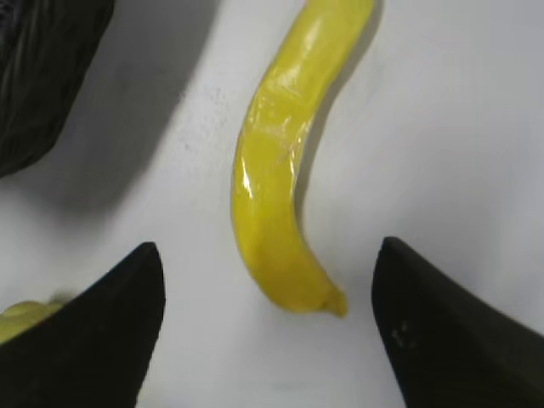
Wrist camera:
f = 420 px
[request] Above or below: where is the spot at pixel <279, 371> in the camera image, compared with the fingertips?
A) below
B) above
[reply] A)
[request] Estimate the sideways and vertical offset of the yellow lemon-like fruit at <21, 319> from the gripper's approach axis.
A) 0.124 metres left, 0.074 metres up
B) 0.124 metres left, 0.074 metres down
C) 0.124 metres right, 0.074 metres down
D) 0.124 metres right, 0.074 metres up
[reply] B)
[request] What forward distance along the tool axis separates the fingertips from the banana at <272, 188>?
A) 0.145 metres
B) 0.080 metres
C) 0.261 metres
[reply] B)
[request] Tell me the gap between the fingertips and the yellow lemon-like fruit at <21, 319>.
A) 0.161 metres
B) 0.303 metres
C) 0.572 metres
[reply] A)
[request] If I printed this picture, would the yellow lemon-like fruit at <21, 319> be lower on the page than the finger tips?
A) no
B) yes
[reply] B)
